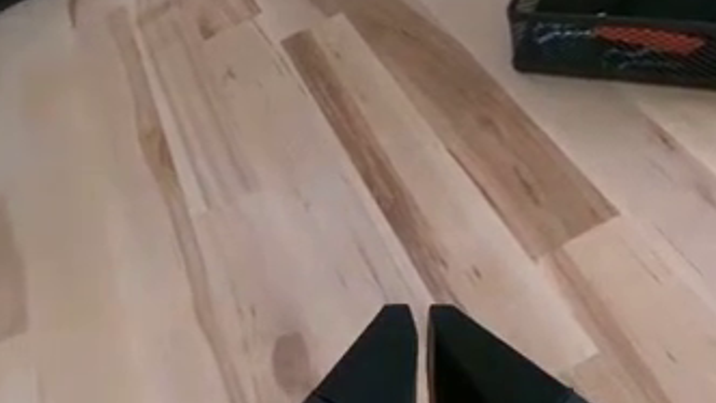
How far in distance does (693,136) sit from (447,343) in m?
0.26

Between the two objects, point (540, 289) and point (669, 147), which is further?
point (669, 147)

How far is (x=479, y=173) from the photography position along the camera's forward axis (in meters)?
0.33

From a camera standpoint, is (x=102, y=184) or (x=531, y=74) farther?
(x=102, y=184)

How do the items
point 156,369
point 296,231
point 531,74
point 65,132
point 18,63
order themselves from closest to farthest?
point 156,369 → point 296,231 → point 531,74 → point 65,132 → point 18,63

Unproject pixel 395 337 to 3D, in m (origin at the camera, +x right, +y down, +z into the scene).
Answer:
(0.005, 0.018, 0.092)

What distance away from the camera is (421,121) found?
1.187 ft

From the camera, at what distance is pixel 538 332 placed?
0.27m

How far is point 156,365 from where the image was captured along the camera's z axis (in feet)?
1.01

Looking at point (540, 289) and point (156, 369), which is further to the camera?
point (156, 369)

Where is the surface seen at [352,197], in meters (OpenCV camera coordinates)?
(-0.003, -0.002, 0.342)

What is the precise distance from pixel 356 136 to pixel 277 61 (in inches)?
3.75

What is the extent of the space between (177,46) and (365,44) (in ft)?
0.45

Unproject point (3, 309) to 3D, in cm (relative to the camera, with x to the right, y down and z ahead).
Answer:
(-18.2, 5.5, 35.7)

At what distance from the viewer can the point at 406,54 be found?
0.40 meters

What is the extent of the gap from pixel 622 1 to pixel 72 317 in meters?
0.32

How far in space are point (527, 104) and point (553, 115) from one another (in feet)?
0.05

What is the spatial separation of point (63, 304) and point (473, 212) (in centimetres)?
20.6

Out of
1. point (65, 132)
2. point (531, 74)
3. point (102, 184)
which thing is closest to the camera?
point (531, 74)

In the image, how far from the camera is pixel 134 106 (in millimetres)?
441

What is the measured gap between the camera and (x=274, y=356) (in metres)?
0.29

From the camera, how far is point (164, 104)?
43.2cm

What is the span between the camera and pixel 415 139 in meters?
0.35
